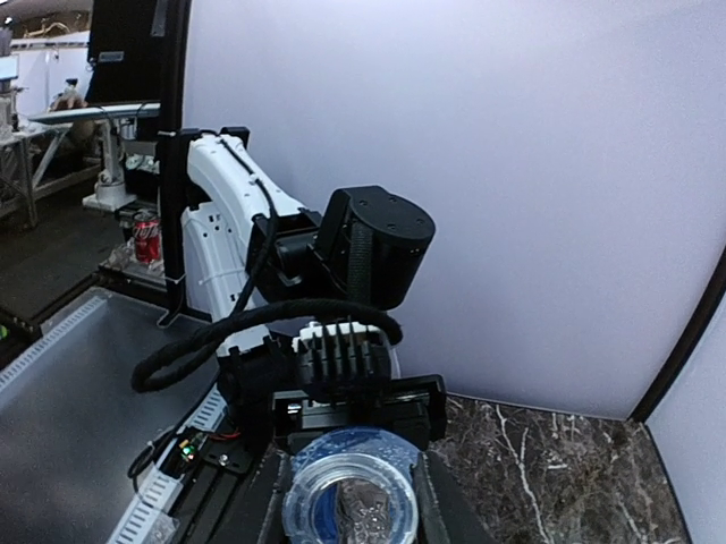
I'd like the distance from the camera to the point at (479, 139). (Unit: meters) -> From where the picture was taken, the point at (479, 139) is about 0.509 metres away.
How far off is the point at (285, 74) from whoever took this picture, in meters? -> The depth of the point at (285, 74) is 0.514 metres.
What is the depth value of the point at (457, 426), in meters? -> Along the camera's viewing axis, the point at (457, 426) is 0.587 metres out.
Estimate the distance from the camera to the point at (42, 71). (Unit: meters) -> Along the camera's viewing axis, the point at (42, 71) is 2.371 metres out.
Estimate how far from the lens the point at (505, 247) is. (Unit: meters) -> The point at (505, 247) has a depth from the camera of 0.569 metres.
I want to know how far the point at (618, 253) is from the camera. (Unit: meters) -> From the look of it, the point at (618, 253) is 0.534 metres from the camera.
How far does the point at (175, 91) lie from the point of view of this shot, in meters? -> In this image, the depth of the point at (175, 91) is roughly 0.532 metres.
